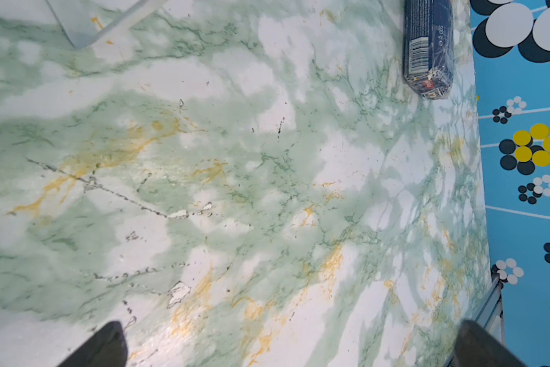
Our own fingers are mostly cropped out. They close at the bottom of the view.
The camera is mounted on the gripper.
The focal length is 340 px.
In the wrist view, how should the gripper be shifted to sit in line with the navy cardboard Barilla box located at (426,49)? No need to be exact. right 16 cm, up 1 cm
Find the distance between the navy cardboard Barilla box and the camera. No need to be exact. 37 cm
